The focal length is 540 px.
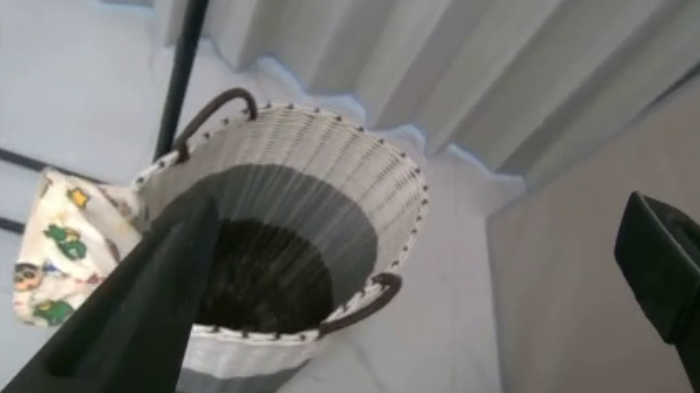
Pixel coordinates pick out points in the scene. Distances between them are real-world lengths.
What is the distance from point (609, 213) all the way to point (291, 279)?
71.4 cm

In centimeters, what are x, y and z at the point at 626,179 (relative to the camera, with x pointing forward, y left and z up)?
(117.1, -61.7, 3.7)

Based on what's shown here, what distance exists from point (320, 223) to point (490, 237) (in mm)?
667

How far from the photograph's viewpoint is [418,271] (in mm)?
1334

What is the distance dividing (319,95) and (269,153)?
2.260ft

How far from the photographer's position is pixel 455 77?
143.0 centimetres

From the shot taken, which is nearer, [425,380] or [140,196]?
[140,196]

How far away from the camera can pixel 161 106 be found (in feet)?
4.271

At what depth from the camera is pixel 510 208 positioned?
149.3cm

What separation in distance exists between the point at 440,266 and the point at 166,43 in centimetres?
89.4

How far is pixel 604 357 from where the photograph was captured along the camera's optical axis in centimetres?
103.8

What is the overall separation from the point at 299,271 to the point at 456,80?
694 millimetres

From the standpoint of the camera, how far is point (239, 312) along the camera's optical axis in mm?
1082

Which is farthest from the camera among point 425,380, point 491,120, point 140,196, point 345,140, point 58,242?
point 491,120

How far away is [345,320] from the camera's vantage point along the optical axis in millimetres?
623

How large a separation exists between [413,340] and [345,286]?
323mm

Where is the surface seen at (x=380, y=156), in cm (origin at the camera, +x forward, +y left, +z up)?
(89.6, -5.2, 6.5)

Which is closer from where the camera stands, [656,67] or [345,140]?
[345,140]

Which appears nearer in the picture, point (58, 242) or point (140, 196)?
point (58, 242)

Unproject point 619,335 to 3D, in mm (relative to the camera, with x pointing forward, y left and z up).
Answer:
(1028, -536, -277)

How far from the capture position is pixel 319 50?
141.7 cm

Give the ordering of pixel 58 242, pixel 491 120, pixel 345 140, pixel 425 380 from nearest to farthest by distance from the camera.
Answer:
pixel 58 242
pixel 345 140
pixel 425 380
pixel 491 120

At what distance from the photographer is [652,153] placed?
3.726 feet
